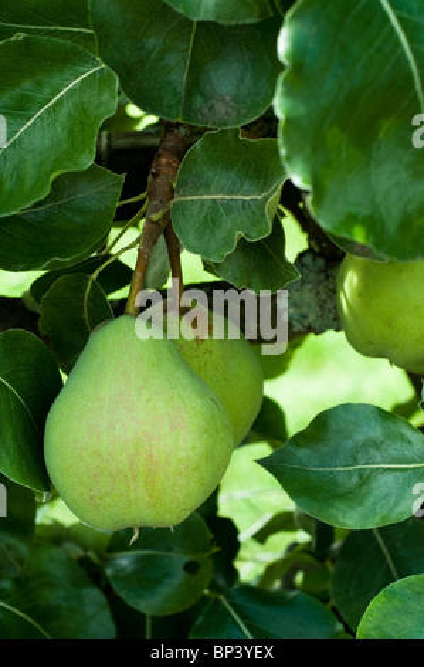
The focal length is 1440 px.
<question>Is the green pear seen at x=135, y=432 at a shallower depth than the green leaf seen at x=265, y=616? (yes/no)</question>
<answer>yes</answer>
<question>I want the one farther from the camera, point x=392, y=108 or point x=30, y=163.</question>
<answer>point x=30, y=163</answer>
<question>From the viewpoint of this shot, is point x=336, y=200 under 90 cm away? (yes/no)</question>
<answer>yes</answer>
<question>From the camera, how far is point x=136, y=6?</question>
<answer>49 cm</answer>
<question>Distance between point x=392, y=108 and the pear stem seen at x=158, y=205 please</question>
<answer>14 cm</answer>
